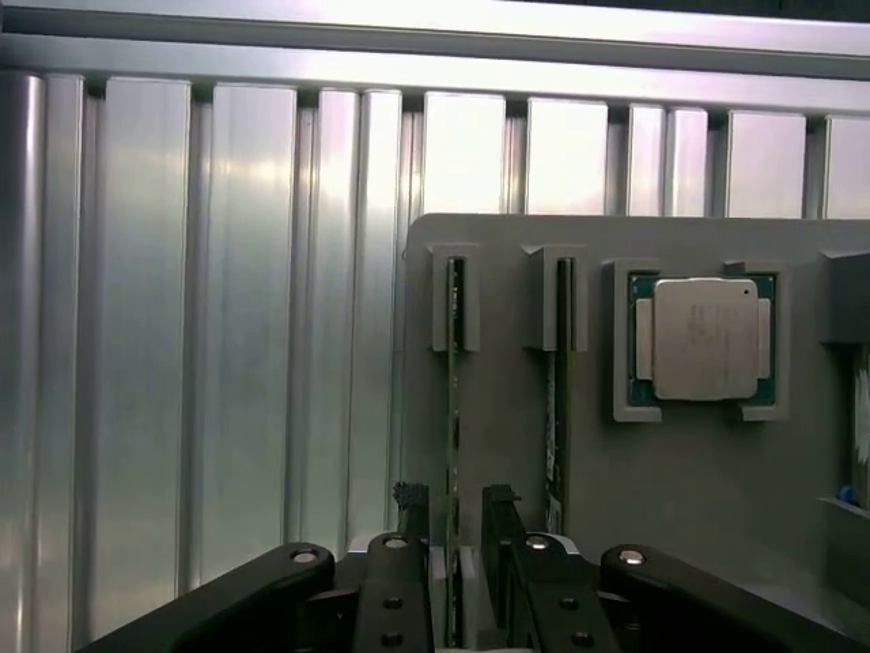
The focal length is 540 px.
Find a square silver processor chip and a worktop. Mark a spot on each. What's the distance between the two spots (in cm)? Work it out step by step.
Square silver processor chip: at (700, 342), depth ≈ 18.7 cm
Worktop: at (244, 342), depth ≈ 20.3 cm
Gap across the image ≈ 16.6 cm
Depth gap = 20.3 - 18.7 = 1.6 cm
Total distance = √(gap across the image² + depth gap²) = √(16.6² + 1.6²) = 16.7 cm
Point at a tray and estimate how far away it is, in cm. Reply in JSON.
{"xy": [681, 505], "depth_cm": 20.2}
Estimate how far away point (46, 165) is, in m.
0.20
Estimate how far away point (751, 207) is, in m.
0.21
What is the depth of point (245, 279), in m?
0.20
